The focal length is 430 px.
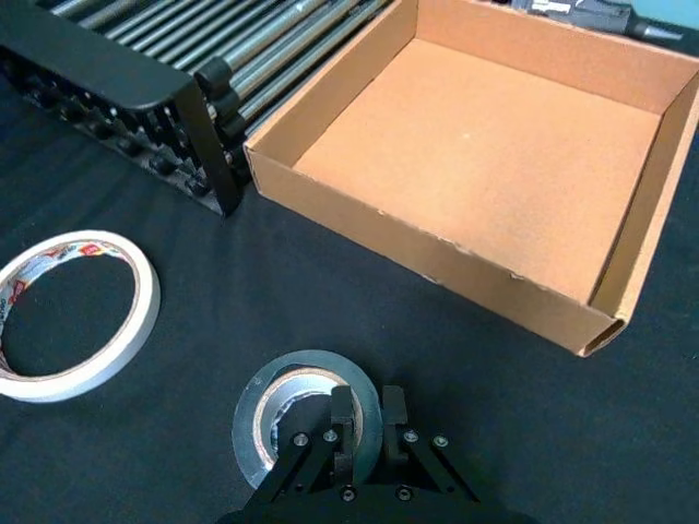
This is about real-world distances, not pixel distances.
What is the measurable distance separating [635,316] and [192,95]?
23.4 cm

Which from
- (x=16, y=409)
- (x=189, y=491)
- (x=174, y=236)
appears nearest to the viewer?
(x=189, y=491)

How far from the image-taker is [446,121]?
0.949 ft

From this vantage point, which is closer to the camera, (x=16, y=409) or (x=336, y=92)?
(x=16, y=409)

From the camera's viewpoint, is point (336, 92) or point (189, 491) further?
point (336, 92)

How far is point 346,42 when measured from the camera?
288 millimetres

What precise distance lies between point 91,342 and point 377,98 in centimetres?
23.5

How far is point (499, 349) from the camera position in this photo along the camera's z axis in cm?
20.4

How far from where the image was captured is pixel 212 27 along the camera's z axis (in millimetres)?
344

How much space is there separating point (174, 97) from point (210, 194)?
0.08m

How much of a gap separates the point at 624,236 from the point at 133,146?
296 millimetres

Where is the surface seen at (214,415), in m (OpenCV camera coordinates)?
(-0.062, 0.066, 0.194)

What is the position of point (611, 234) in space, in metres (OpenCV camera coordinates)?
(0.143, -0.019, 0.237)

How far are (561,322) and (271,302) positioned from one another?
139mm

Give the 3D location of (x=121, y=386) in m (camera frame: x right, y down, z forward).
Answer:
(-0.110, 0.056, 0.203)

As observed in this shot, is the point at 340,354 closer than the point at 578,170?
Yes

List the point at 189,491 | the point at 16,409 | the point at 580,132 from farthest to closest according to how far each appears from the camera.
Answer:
the point at 580,132
the point at 16,409
the point at 189,491

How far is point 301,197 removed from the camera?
0.24 m

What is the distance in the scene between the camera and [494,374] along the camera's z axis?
0.20 meters

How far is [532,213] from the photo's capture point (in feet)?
0.81

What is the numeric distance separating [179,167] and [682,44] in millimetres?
375

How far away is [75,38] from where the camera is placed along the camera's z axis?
206 millimetres

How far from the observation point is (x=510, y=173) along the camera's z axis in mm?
263
